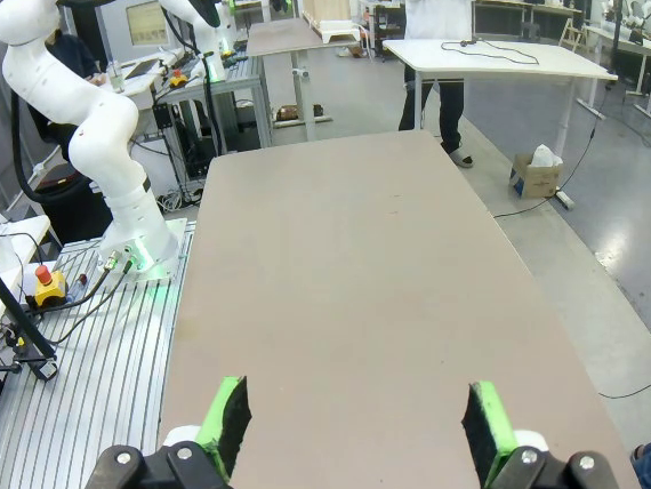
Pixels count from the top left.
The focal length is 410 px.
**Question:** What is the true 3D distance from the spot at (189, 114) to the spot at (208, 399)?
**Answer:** 8.0 feet

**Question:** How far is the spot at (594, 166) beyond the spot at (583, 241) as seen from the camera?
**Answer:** by 2.2 feet

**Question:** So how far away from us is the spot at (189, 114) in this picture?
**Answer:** That's 8.4 feet.

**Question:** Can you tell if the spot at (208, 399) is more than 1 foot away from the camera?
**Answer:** Yep.

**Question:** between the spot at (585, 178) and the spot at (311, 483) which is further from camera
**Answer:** The spot at (585, 178), I'd say.

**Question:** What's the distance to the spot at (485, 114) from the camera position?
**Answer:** Somewhere near 11.4 feet.

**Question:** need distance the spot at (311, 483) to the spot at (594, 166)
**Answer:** It comes to 10.6 feet.

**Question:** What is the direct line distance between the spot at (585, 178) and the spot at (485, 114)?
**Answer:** It comes to 4.1 feet.

